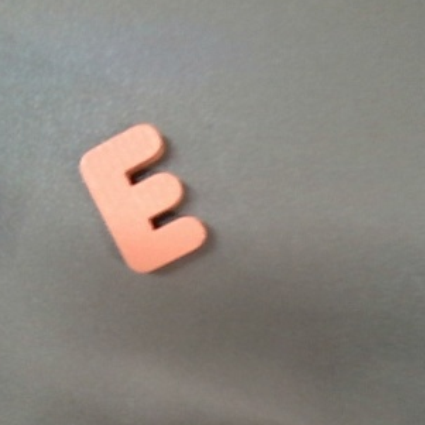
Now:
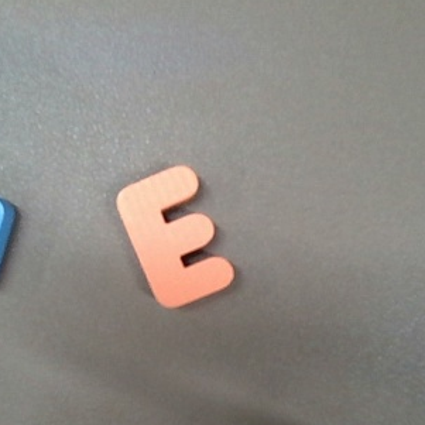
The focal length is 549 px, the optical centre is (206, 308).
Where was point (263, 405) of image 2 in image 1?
[250, 370]
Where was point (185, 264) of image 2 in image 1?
[155, 227]
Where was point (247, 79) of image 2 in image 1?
[207, 28]
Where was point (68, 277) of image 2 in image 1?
[41, 250]
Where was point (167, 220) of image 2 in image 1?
[133, 183]
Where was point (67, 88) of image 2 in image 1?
[24, 55]
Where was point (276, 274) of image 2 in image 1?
[252, 232]
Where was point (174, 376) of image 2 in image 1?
[156, 344]
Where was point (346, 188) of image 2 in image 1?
[320, 134]
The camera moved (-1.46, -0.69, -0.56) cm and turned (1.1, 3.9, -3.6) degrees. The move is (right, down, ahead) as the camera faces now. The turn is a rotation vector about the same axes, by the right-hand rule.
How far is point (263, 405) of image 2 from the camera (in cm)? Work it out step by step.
Same point in image 1: (250, 370)
Lens distortion: small
With the camera's turn undone = (250, 370) rotated by (-1.1, -3.9, 3.6) degrees = (208, 382)
Parallax in x = 208 - 263 = -55 px
Pixels from centre = 208 - 206 = 2 px
Depth = (focal length * move right - pixels from centre * move ahead) / parallax = (549 * (-1.46) - 2 * (-0.56)) / (-55) = (-801.54 - (-1.12)) / (-55) = -800.42 / (-55) = 14.6 cm
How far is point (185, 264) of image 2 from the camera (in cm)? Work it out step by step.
Same point in image 1: (155, 227)
Lens distortion: small
With the camera's turn undone = (155, 227) rotated by (-1.1, -3.9, 3.6) degrees = (122, 233)
Parallax in x = 122 - 185 = -63 px
Pixels from centre = 122 - 206 = -84 px
Depth = (focal length * move right - pixels from centre * move ahead) / parallax = (549 * (-1.46) - (-84) * (-0.56)) / (-63) = (-801.54 - 47.04) / (-63) = -848.58 / (-63) = 13.5 cm
